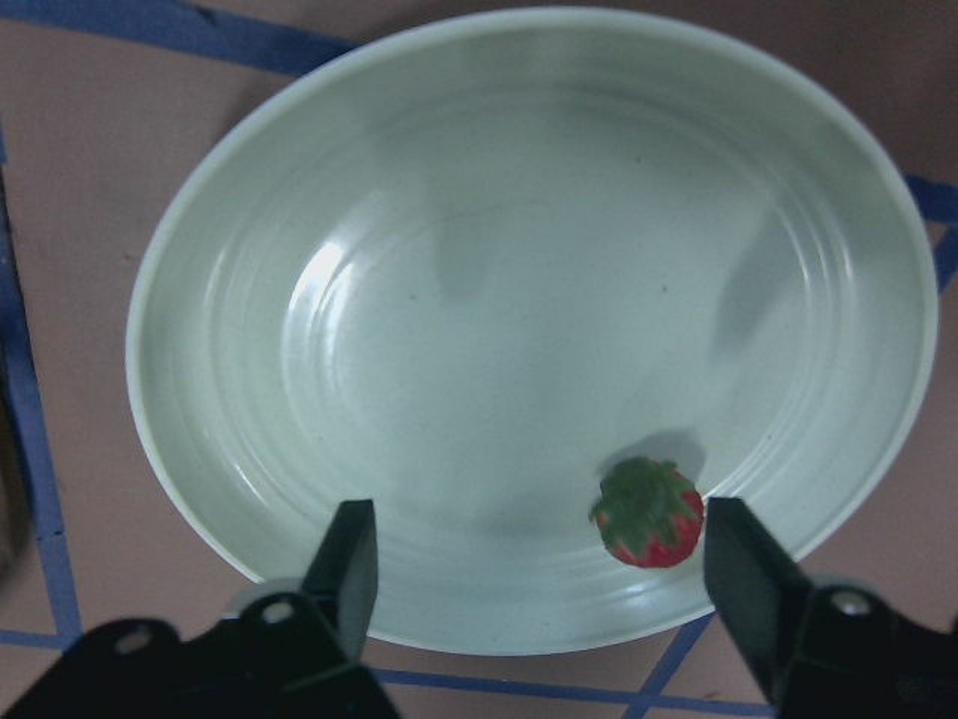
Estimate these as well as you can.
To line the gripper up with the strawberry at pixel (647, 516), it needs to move 0.033 meters right.
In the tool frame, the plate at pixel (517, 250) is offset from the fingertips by 0.006 meters left, 0.061 meters up and 0.023 meters forward.
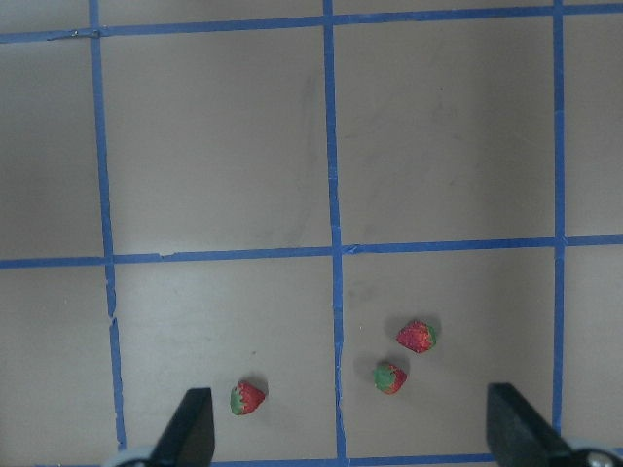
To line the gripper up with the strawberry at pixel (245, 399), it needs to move 0.085 meters left.
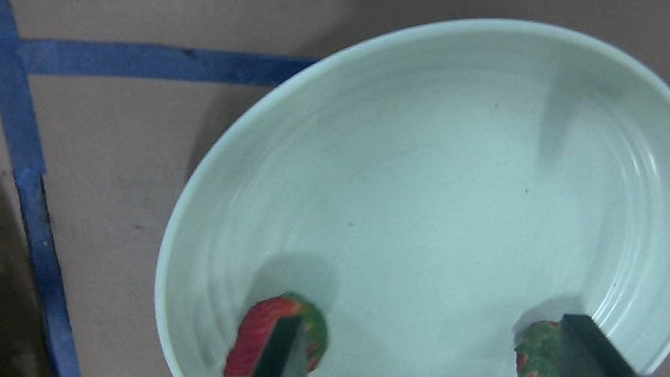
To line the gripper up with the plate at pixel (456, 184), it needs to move 0.010 meters right.
